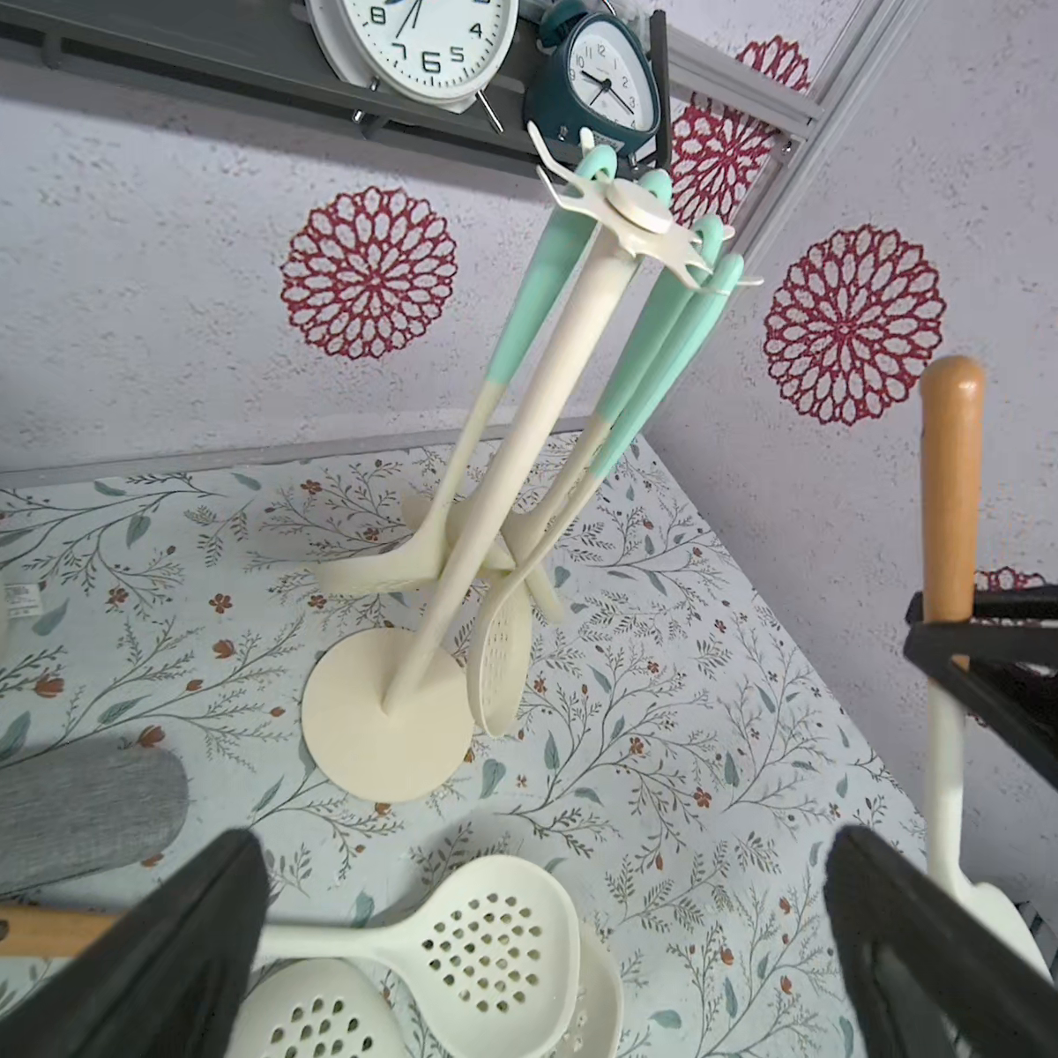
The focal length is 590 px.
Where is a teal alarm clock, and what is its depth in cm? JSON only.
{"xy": [594, 85], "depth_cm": 40.9}
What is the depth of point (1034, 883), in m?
0.661
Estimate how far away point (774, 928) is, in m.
0.503
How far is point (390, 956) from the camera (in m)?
0.382
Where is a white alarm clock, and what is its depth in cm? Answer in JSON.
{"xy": [429, 49], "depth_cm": 32.2}
